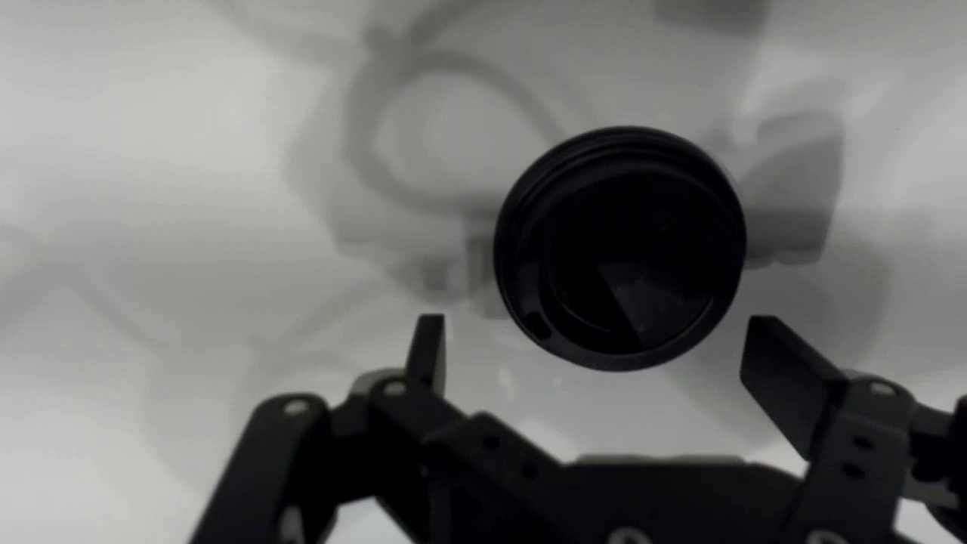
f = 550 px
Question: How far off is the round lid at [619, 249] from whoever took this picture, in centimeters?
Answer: 15.4 cm

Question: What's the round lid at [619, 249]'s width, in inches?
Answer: 2.7 in

